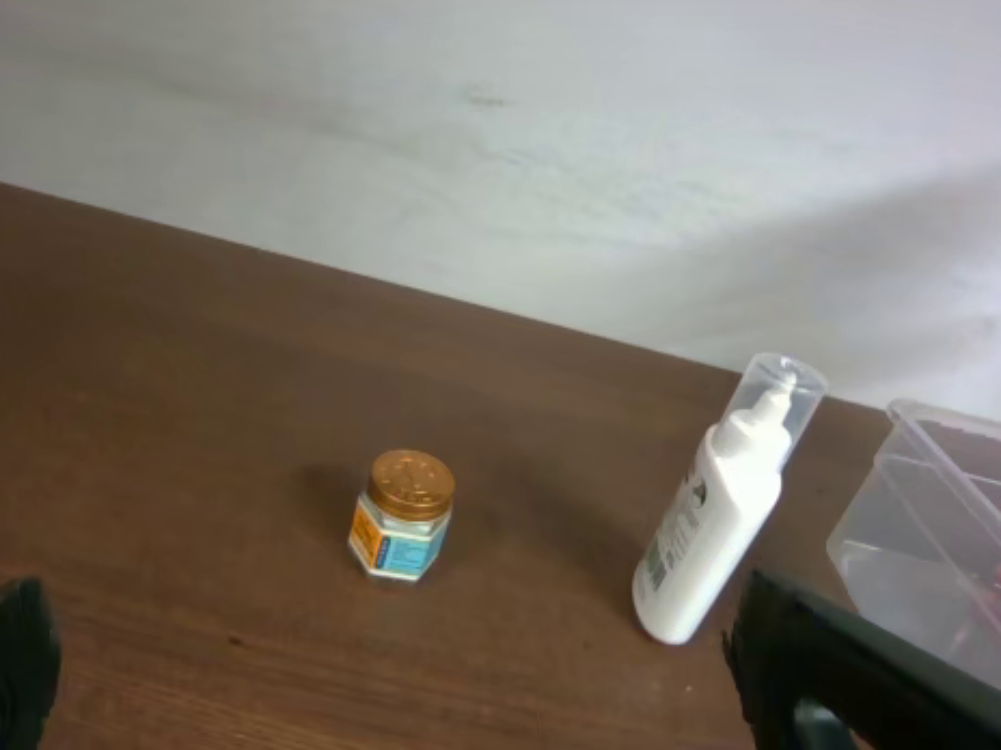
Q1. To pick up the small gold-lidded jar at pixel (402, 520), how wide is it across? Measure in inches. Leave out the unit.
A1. 1.5

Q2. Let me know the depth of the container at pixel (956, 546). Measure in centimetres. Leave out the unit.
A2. 30.9

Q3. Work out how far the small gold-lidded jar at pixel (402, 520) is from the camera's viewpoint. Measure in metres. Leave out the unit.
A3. 0.303

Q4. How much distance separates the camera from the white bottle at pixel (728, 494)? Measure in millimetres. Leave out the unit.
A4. 281

